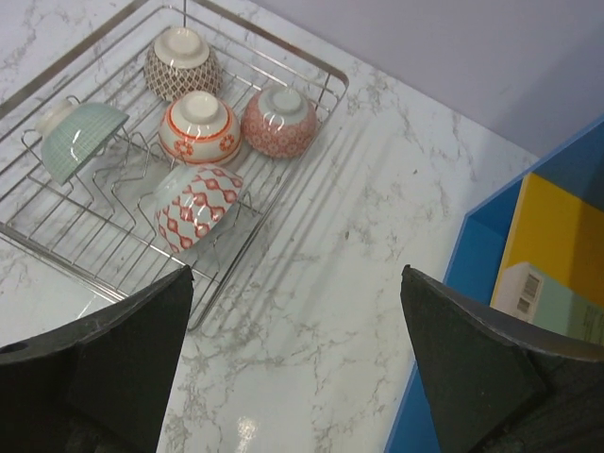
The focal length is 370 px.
Question: Is the pink-flowered bowl at x=279, y=117 left or right of the robot hand?
Answer: left

Question: how far forward along the gripper's pointing direction is the green bowl at x=74, y=137 relative to the finger tips
(in millimetres)
Answer: 240

Question: How far forward, along the gripper's axis, is the pink-flowered bowl at x=279, y=117 from the tips of the jaws (millimetres)?
Answer: 355

